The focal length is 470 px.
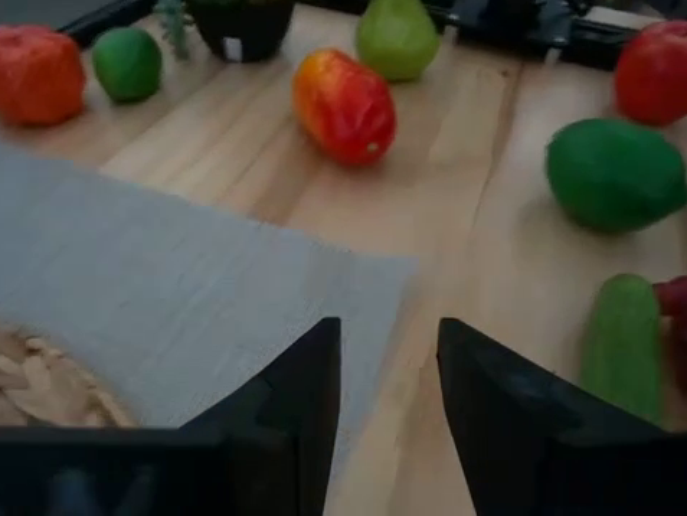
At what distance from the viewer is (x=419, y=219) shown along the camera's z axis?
30.9cm

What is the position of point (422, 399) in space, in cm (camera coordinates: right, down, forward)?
(3.9, 6.9, 22.4)

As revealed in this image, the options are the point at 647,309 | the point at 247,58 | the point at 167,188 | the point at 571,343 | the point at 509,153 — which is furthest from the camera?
the point at 247,58

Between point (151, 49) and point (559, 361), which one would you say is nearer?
point (559, 361)

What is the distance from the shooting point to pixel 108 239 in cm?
28.3

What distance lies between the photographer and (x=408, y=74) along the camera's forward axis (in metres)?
0.418

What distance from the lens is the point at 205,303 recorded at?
0.256 m

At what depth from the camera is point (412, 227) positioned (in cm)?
30.4

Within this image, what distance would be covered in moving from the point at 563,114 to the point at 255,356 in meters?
0.346

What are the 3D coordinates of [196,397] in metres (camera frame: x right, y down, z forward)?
(-0.069, 0.065, 0.220)

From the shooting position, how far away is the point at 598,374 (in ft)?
0.673

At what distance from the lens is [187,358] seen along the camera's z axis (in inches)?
9.16

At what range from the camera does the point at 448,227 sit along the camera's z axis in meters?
0.305

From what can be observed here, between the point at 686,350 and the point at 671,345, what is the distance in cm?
2.0

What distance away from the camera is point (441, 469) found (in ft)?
0.666

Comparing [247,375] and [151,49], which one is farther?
[151,49]

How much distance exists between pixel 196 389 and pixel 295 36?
0.396m

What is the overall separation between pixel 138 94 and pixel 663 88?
428 mm

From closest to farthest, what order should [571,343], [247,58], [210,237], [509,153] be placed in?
[571,343] < [210,237] < [509,153] < [247,58]

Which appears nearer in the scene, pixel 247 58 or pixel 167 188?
pixel 167 188

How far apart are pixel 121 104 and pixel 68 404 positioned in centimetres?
27.0

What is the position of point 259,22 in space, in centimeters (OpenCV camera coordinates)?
(-7.2, -20.5, 40.7)

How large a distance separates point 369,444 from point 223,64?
37.3cm
